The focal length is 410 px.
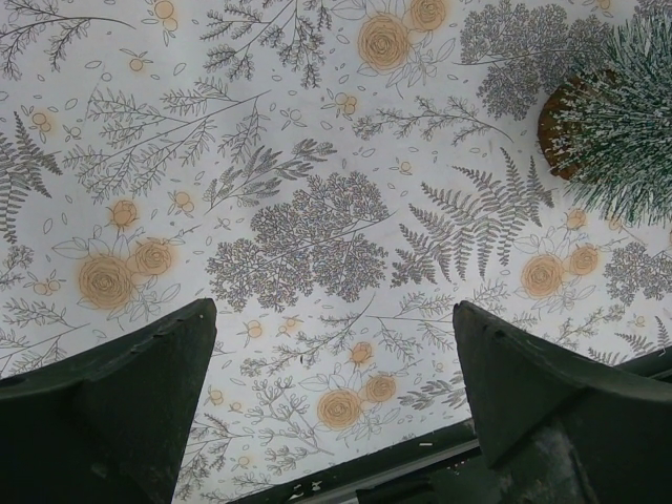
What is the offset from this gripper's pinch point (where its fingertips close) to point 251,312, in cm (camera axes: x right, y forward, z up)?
(-6.9, 18.6, -2.7)

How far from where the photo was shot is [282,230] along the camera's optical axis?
325mm

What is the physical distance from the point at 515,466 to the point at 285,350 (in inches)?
10.43

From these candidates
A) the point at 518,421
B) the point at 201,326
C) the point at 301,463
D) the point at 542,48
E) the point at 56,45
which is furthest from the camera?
the point at 301,463

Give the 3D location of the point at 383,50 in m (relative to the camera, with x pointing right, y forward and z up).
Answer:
(0.035, 0.306, 0.154)

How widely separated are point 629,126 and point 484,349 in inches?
8.66

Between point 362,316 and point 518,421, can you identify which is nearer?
point 518,421

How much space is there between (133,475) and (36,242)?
0.29 metres

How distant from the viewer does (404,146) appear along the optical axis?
32.3cm

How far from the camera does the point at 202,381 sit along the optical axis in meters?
0.13

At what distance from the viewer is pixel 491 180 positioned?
13.30 inches

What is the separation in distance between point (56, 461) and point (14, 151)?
12.19 inches

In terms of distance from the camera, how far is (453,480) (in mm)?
394

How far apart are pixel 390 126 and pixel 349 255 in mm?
107

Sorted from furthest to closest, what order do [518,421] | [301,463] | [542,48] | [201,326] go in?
[301,463] > [542,48] > [201,326] > [518,421]

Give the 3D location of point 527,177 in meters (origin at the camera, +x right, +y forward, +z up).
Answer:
(0.159, 0.341, 0.065)

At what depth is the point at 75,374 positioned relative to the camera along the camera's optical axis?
0.255 ft

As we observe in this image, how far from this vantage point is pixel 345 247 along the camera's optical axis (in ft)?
1.10

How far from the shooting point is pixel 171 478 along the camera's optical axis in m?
0.11

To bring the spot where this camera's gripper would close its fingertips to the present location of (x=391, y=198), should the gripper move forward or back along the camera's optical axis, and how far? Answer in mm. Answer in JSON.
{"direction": "forward", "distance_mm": 181}

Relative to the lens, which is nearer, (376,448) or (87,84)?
(87,84)

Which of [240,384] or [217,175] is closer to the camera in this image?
[217,175]

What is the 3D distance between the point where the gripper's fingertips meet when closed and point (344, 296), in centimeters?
19.4

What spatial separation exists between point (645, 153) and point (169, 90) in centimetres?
32.0

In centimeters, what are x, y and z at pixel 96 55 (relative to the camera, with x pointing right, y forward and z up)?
(-16.9, 28.3, 14.0)

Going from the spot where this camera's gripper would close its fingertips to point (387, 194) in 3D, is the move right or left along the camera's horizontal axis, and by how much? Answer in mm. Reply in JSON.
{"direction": "right", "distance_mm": 42}

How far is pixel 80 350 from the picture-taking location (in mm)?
325
